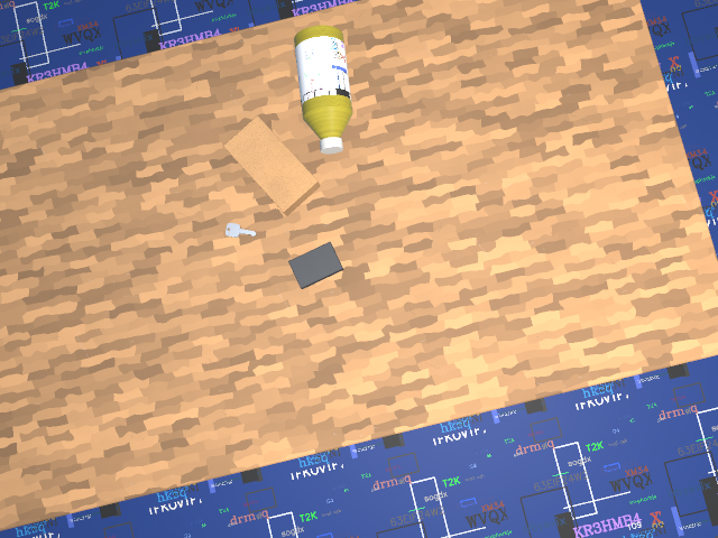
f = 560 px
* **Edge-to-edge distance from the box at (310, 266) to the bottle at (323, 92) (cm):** 12
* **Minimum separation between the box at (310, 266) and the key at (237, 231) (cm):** 6
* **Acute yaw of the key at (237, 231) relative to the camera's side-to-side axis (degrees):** 10
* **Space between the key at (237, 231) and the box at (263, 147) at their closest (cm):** 5
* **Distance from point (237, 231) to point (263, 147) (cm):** 12
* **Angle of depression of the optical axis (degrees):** 85
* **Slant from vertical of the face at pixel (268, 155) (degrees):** 90
